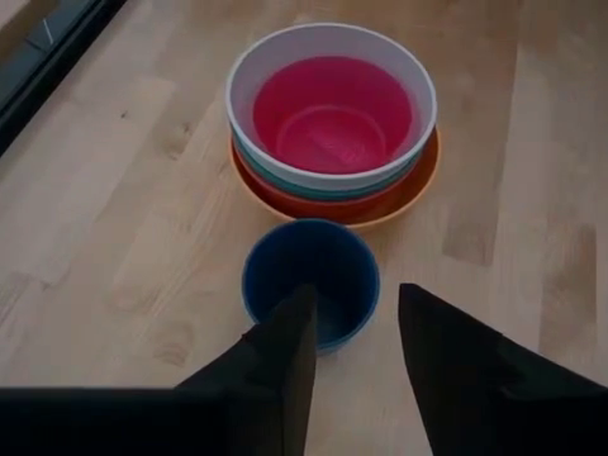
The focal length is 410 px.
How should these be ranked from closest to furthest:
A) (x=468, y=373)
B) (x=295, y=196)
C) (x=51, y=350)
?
(x=468, y=373) → (x=295, y=196) → (x=51, y=350)

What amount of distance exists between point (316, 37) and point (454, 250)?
0.680 feet

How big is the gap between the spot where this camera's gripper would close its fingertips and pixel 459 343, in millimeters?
41

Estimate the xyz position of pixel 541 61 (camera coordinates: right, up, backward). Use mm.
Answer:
(266, 187, -448)

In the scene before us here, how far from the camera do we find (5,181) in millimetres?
388

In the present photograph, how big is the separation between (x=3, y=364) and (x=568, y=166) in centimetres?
50.9

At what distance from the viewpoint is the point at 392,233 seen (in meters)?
0.353

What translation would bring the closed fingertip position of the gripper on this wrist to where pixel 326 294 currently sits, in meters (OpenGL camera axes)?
(0.004, -0.032, -0.210)

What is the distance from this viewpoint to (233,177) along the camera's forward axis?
1.260 ft

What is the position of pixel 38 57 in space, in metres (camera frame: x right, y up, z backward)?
(-0.282, 0.181, -0.443)

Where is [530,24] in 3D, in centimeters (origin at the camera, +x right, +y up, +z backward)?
(27.0, 24.3, -47.8)

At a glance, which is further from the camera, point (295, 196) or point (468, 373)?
point (295, 196)

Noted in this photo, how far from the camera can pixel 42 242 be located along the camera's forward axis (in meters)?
0.357

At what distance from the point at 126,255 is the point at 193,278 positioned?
0.063m

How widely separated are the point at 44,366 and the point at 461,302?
0.323 metres

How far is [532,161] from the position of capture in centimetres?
38.6

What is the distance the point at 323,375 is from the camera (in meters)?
0.300

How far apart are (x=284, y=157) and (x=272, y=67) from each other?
0.229ft

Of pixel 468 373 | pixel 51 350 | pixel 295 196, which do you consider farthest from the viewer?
pixel 51 350

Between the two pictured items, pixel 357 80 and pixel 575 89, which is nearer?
pixel 357 80

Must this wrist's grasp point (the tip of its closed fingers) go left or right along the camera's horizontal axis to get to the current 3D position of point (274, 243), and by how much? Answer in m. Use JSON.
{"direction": "left", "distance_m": 0.031}

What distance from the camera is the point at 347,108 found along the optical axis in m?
0.352

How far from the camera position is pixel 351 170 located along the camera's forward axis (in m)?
0.331

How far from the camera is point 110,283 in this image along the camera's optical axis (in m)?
0.339

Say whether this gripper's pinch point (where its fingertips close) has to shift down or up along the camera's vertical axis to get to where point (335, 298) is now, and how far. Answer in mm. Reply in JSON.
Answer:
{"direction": "down", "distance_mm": 34}

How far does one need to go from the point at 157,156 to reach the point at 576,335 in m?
0.394
